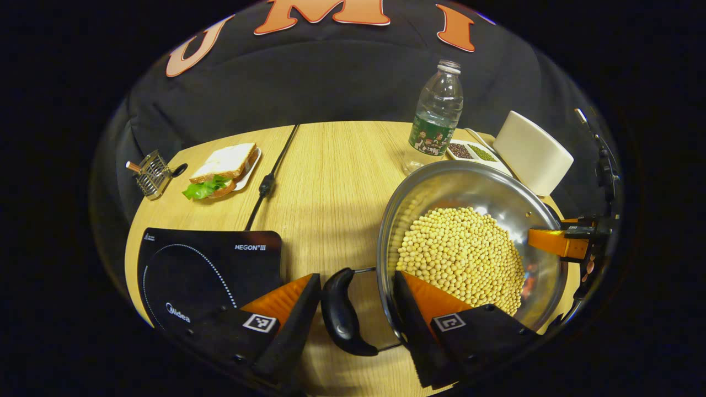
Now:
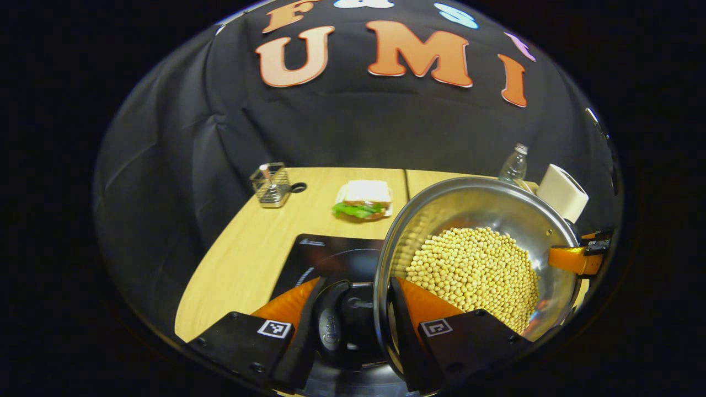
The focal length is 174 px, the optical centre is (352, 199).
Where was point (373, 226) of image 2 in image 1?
[223, 206]
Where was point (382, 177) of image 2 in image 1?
[263, 138]
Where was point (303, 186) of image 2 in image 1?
[185, 168]
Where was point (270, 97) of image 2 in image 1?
[171, 86]
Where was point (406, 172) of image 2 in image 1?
[298, 127]
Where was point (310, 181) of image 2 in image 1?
[193, 160]
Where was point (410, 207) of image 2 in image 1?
moved
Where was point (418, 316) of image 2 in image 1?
on the gripper
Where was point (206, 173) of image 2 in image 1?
[128, 177]
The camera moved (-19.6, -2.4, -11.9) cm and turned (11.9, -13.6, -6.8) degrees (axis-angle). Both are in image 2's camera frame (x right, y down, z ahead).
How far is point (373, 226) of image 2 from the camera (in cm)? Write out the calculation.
Same point in image 1: (223, 206)
Lens distortion: too large to triangulate
Depth by eye ≈ 37.0 cm
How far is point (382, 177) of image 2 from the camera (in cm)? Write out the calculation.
Same point in image 1: (263, 138)
Lens distortion: too large to triangulate
Depth by eye ≈ 53.7 cm
